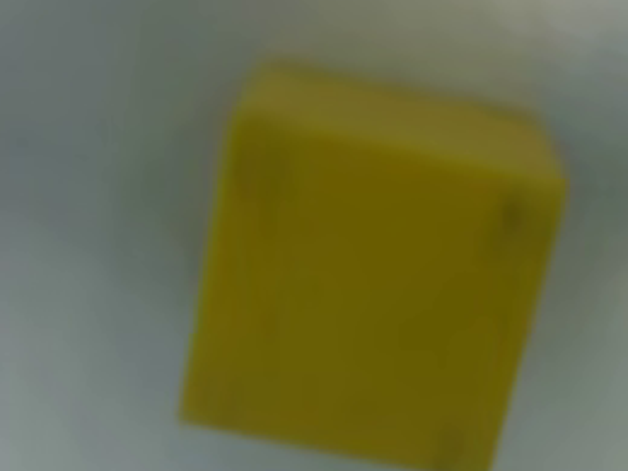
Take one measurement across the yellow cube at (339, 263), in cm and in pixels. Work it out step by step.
Real span ≈ 4.3 cm
Opposite edges: (210, 236), (536, 305)
Span in the image = √((536 − 210)² + (305 − 236)²) = 333 px
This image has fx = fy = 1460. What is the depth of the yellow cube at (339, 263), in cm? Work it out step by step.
Distance from the camera = focal length × real span / span in the image = 1460 × 4.3 / 333 = 18.9 cm
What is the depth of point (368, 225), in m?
0.185
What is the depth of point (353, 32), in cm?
22.0
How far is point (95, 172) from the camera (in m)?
0.232
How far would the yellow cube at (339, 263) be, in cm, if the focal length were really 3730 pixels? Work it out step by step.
Distance from the camera = focal length × real span / span in the image = 3730 × 4.3 / 333 = 48.2 cm
